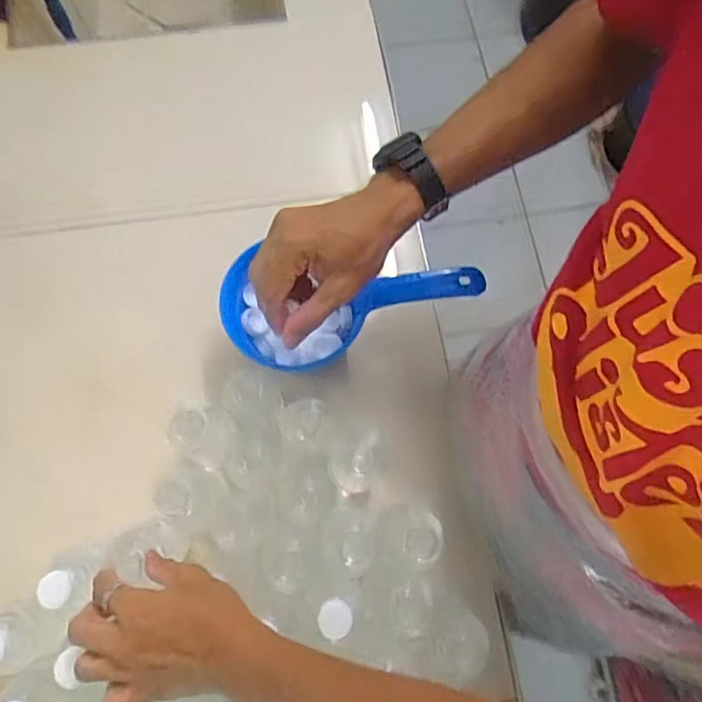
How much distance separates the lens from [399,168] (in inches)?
17.91

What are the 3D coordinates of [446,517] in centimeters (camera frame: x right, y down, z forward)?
(9.8, 17.2, 64.6)

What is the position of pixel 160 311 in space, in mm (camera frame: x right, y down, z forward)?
(-242, -51, 750)

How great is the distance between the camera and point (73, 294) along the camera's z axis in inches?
29.23

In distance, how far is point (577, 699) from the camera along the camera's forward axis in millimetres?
944

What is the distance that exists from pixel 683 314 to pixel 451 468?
42.0cm

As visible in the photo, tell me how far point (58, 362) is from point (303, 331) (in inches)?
15.85

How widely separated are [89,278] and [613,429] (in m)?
0.64

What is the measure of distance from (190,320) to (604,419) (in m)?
0.53

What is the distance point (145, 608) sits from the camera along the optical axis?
440mm

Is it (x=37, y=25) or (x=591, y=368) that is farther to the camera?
(x=37, y=25)

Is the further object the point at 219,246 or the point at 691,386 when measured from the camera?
the point at 219,246

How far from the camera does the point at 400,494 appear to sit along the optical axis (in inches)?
25.66

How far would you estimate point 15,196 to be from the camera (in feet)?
2.46

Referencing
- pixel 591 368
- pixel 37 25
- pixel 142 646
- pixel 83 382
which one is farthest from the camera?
pixel 37 25

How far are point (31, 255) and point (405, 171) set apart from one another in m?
0.53

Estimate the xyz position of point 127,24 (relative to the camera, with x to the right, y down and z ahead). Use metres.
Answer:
(-0.491, -0.715, 1.254)

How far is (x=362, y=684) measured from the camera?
0.40 metres

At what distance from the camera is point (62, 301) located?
28.96 inches

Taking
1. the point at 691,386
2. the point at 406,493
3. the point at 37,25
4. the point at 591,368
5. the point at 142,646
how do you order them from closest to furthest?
the point at 691,386, the point at 591,368, the point at 142,646, the point at 406,493, the point at 37,25

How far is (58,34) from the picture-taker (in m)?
0.96

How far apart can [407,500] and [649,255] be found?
0.42m

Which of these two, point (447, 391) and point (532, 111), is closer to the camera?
point (532, 111)
